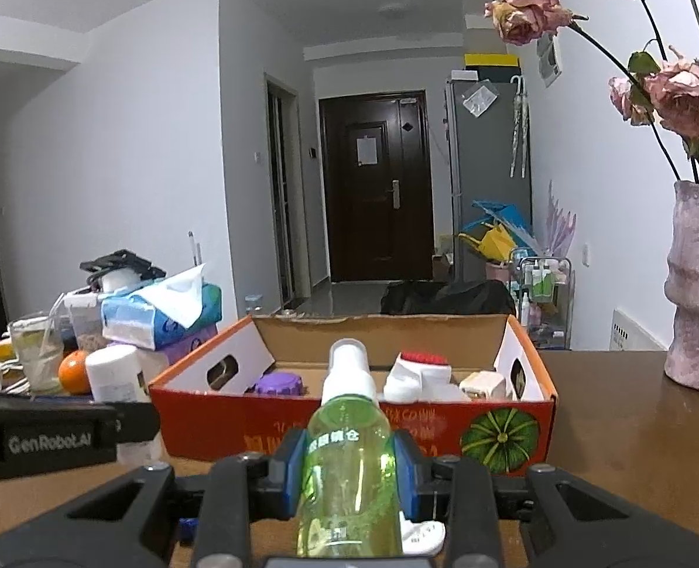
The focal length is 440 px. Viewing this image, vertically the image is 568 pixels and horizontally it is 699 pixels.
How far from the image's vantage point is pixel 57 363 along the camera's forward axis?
0.52 metres

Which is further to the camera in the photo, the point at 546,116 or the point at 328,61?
the point at 328,61

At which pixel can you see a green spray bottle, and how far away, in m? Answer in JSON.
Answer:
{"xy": [352, 469], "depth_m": 0.112}

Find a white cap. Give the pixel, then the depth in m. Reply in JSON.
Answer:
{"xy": [422, 534], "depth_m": 0.227}

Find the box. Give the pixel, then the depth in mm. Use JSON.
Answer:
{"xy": [222, 426], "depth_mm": 331}

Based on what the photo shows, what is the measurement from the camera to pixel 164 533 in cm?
6.9

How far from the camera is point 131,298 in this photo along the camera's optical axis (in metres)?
0.48

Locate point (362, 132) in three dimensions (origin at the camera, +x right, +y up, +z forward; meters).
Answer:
(0.144, 1.694, 4.668)

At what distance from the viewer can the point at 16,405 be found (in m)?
0.09

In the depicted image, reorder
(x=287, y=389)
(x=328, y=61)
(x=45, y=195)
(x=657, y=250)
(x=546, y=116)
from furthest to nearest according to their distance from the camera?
1. (x=328, y=61)
2. (x=45, y=195)
3. (x=546, y=116)
4. (x=657, y=250)
5. (x=287, y=389)

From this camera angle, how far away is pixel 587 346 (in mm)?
1617

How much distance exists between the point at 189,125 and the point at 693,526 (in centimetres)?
310.4

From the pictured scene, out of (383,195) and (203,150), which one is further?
(383,195)

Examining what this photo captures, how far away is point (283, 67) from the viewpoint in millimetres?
3768

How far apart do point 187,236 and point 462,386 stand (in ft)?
9.15

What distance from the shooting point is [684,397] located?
380 millimetres

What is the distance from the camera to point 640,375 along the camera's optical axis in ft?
1.48

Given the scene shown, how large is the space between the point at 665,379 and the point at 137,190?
3.21m

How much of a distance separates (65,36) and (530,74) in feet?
11.57

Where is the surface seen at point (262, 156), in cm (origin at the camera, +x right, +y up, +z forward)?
(-69.2, 104.0, 336.8)
